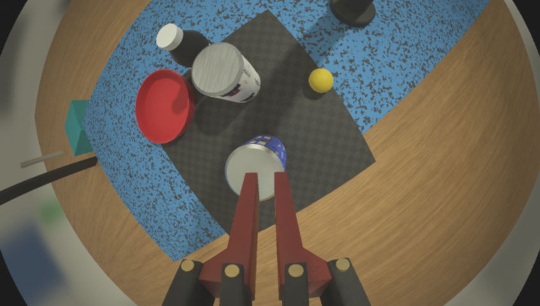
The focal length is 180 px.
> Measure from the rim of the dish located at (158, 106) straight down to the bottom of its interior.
0.026 metres
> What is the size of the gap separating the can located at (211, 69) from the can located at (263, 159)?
0.062 metres
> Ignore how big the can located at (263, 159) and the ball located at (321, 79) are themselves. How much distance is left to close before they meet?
0.102 metres
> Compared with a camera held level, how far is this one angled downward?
76°
